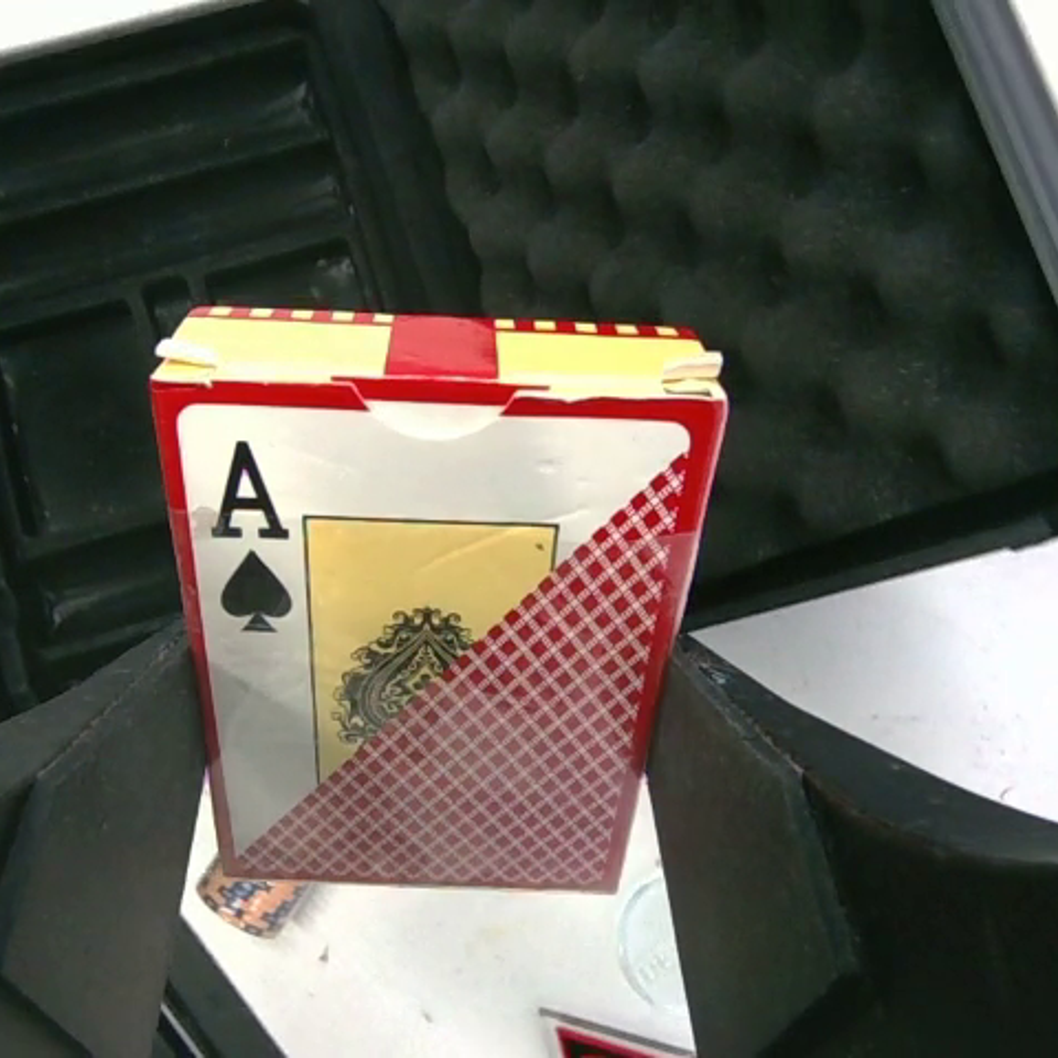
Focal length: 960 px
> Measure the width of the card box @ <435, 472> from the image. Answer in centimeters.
6.4
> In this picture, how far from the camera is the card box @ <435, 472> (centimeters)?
11.2
